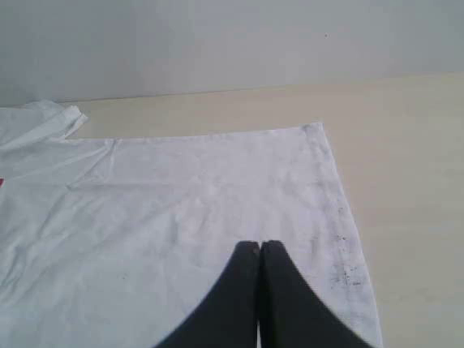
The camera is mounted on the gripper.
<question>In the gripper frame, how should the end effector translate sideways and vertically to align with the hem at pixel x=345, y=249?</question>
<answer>3.2 in right and 5.1 in down.</answer>
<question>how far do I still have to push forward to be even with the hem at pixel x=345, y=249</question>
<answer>Approx. 8.2 in.</answer>
